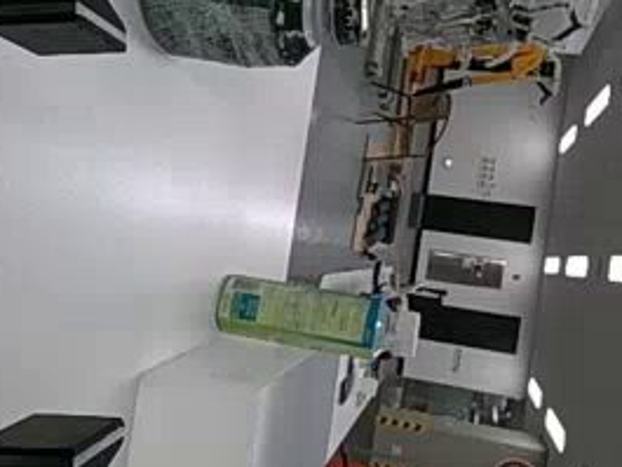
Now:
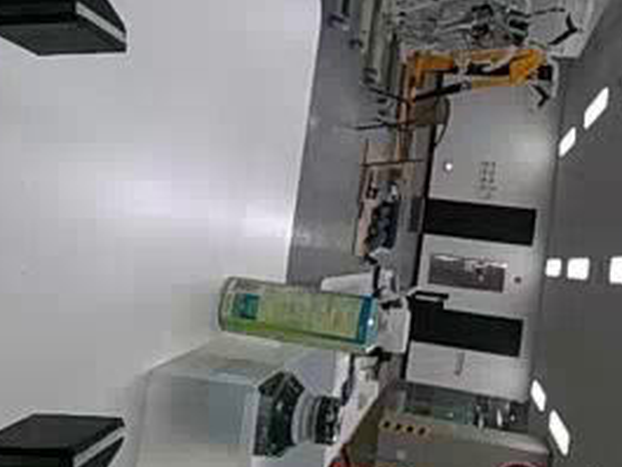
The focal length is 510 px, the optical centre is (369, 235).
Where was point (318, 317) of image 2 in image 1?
[322, 319]
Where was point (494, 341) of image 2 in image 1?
[491, 338]
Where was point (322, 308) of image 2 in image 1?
[327, 309]
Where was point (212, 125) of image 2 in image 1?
[211, 111]
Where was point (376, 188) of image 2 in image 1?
[376, 184]
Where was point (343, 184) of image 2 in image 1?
[343, 178]
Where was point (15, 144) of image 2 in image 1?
out of view
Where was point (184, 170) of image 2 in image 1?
[179, 158]
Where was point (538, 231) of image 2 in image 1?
[537, 228]
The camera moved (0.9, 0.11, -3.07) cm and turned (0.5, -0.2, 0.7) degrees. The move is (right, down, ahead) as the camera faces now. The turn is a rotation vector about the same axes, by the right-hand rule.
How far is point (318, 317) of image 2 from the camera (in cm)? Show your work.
In image 1: (322, 319)
Lens distortion: small
Without the rotation = (322, 319) rotated by (-0.5, 0.2, -0.7) degrees = (325, 324)
Parallax in x = 325 - 318 = 7 px, too small to triangulate
Depth ~ 46.9 cm
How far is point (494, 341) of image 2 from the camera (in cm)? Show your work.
In image 1: (491, 338)
Lens distortion: small
Without the rotation = (491, 338) rotated by (-0.5, 0.2, -0.7) degrees = (494, 341)
Parallax in x = 494 - 494 = 0 px, too small to triangulate
Depth ~ 935.8 cm
